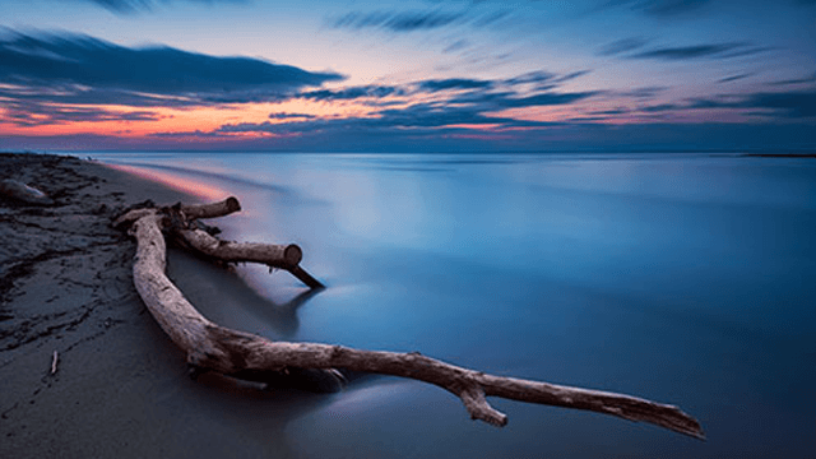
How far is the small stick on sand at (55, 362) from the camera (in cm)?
297.3
